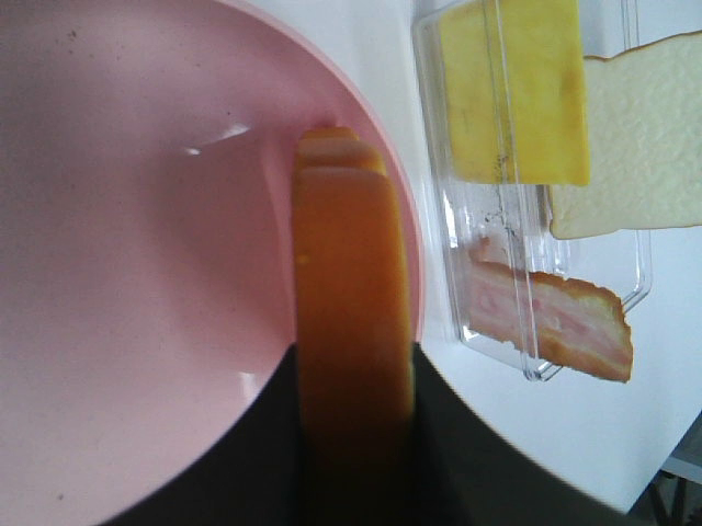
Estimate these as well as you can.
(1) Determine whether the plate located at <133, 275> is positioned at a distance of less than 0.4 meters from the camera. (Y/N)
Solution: Y
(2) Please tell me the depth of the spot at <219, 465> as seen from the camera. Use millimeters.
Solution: ~73 millimeters
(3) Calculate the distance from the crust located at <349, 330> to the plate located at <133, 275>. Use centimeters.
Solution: ~12.4 centimeters
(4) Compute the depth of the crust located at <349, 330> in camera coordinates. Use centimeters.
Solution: ~7.9 centimeters
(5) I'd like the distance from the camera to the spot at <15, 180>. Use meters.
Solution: ~0.157 meters
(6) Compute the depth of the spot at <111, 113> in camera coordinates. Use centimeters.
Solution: ~17.1 centimeters
